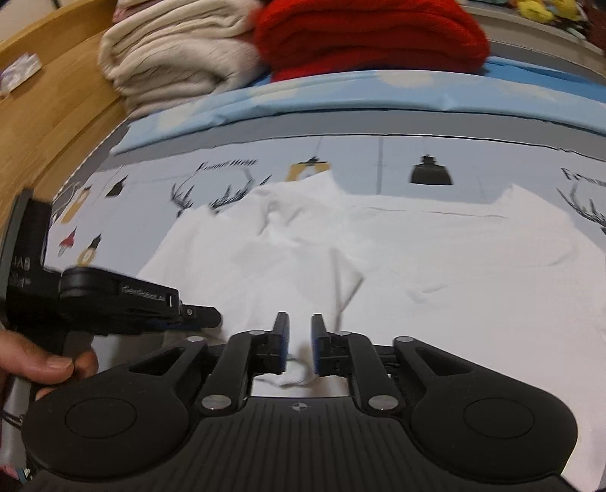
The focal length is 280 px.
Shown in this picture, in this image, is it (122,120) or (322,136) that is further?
(122,120)

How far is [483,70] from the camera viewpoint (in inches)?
19.40

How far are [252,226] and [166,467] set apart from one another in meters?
0.31

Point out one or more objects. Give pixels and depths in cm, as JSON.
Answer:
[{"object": "small white T-shirt", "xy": [378, 257], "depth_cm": 27.4}, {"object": "patterned bed sheet", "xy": [378, 159], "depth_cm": 36.7}, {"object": "red blanket", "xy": [367, 34], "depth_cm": 47.7}, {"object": "light blue sheet", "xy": [341, 94], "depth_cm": 48.2}]

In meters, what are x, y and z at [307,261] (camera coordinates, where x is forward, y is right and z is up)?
(0.288, 0.008, -0.008)

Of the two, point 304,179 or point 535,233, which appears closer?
point 535,233

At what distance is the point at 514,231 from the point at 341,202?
20.9 centimetres

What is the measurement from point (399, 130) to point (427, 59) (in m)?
0.30

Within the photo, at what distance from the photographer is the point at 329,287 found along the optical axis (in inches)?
10.39

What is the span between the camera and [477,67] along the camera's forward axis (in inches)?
18.40

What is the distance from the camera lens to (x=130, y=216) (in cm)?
43.9

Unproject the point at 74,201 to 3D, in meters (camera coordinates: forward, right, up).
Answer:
(0.575, -0.608, 0.140)

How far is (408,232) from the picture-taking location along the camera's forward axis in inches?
11.17

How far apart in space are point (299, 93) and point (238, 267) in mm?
416

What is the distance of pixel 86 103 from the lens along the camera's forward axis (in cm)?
66.7

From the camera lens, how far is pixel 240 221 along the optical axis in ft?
1.13

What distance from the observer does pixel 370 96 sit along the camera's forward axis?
460 mm

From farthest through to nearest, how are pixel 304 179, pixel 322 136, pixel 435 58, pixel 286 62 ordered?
pixel 286 62, pixel 435 58, pixel 322 136, pixel 304 179
